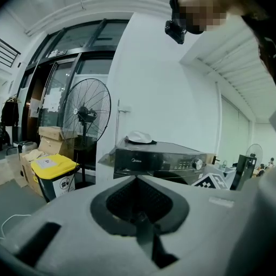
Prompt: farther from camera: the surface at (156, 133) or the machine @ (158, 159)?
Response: The surface at (156, 133).

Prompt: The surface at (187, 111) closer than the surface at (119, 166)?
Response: No.

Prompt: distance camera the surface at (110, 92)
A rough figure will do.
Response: 40 inches.

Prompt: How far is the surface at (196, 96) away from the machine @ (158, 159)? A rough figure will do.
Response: 61 inches.

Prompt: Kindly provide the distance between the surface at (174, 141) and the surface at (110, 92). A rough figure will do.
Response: 47 inches.

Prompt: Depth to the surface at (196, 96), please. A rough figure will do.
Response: 48 inches.

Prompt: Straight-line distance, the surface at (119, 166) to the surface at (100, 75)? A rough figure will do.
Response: 70 inches.

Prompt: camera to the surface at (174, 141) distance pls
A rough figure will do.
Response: 48 inches.

